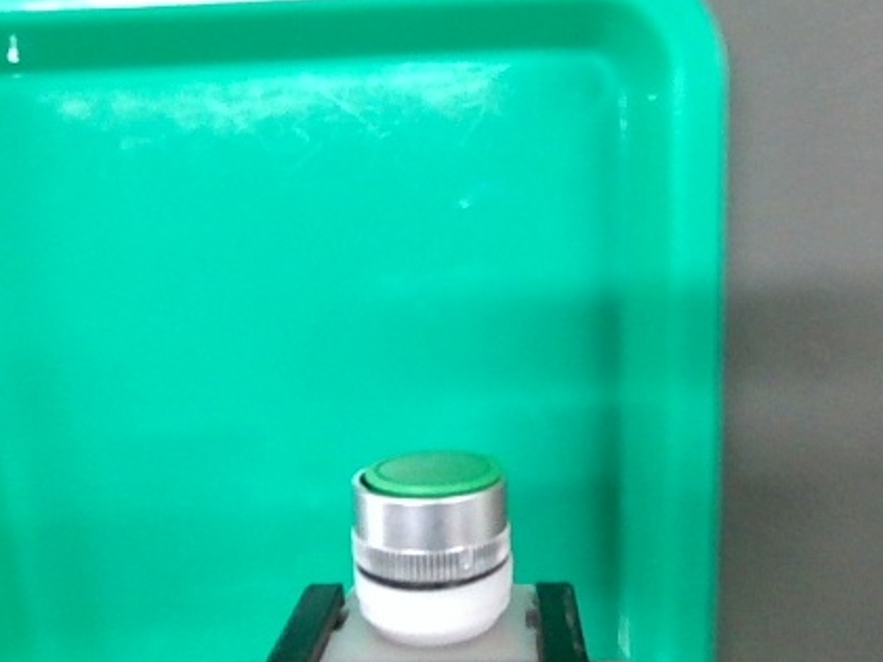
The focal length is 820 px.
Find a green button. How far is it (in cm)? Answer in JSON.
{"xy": [432, 473], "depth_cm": 14.4}
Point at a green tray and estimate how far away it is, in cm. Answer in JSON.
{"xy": [188, 242], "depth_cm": 25.5}
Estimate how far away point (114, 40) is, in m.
0.232
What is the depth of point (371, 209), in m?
0.252
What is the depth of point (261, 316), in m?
0.260
